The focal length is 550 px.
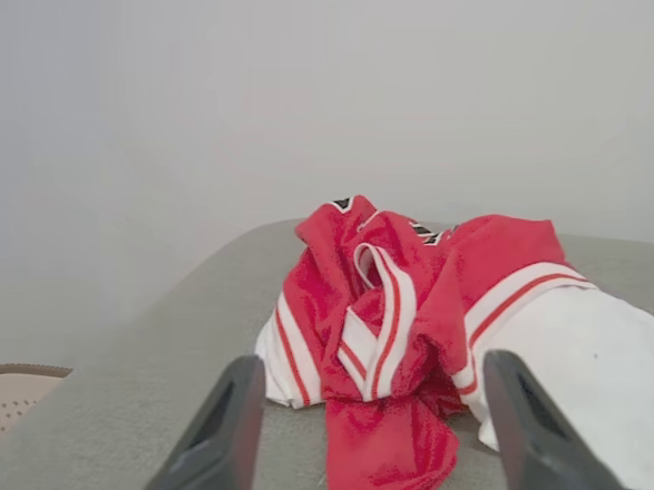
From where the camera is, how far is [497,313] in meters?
0.284

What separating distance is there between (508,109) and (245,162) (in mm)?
346

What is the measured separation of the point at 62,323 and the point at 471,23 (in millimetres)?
735

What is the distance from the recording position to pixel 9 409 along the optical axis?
80.7cm

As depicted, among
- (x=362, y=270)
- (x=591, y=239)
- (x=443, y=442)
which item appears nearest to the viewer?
(x=443, y=442)

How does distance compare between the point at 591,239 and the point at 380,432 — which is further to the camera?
the point at 591,239

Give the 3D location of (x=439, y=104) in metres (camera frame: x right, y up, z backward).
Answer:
(0.129, 0.161, -0.637)

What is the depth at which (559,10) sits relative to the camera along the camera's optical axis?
1.830ft

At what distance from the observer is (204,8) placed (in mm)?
688

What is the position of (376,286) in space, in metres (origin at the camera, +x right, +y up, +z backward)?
(0.030, -0.026, -0.336)

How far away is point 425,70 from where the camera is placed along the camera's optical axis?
62.8cm

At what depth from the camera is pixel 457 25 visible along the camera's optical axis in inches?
23.52

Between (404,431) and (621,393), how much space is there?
0.108 metres

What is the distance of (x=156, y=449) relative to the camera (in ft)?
0.956

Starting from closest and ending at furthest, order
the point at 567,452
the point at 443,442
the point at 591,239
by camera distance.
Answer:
the point at 567,452, the point at 443,442, the point at 591,239

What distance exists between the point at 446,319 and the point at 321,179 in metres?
0.500

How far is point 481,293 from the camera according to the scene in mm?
291

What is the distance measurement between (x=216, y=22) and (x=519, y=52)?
1.167 ft

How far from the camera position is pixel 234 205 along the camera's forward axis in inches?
31.42

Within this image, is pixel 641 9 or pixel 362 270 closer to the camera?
pixel 362 270

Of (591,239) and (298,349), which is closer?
(298,349)

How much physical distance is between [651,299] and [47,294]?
813mm

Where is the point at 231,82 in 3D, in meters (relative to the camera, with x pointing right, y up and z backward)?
(-0.118, 0.201, -0.717)
